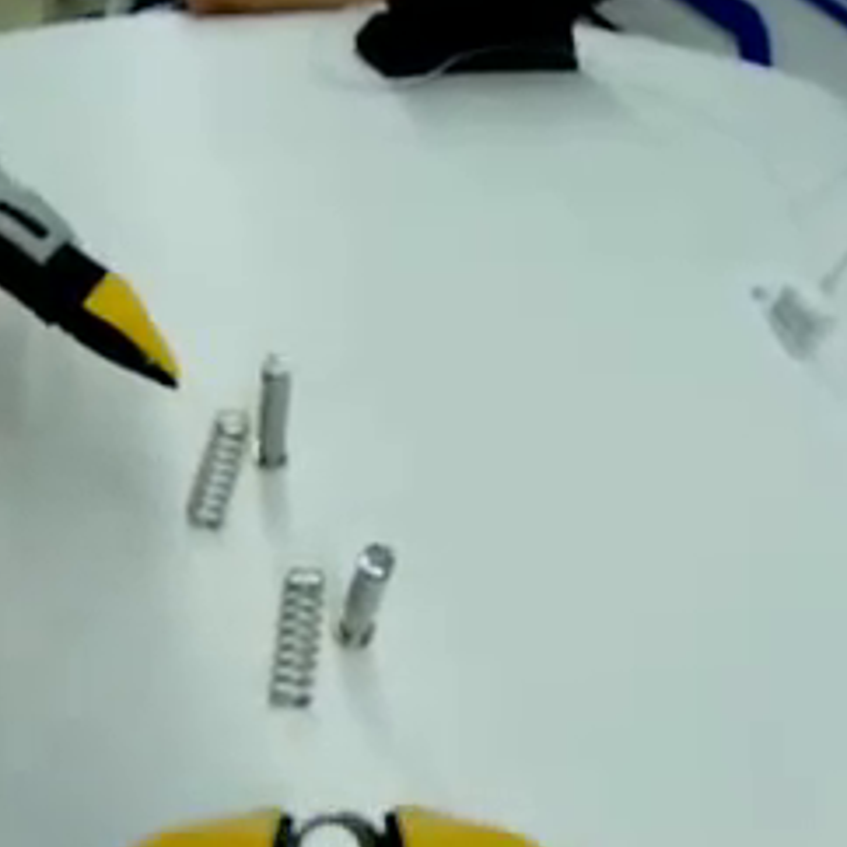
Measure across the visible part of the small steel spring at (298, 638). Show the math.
Real size ≈ 5.2 cm
Endpoints: (291, 703), (307, 568)
Size in pixels = √((307 − 291)² + (703 − 568)²) = 136 px
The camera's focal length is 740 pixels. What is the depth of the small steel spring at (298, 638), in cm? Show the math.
Distance = focal length × real size / size in pixels = 740 × 5.2 / 136 = 28.3 cm
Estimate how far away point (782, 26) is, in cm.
191.4
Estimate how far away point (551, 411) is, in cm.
35.5
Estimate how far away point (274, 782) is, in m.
0.24
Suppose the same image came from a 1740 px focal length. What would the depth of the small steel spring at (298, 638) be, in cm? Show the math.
Distance = focal length × real size / size in pixels = 1740 × 5.2 / 136 = 66.5 cm
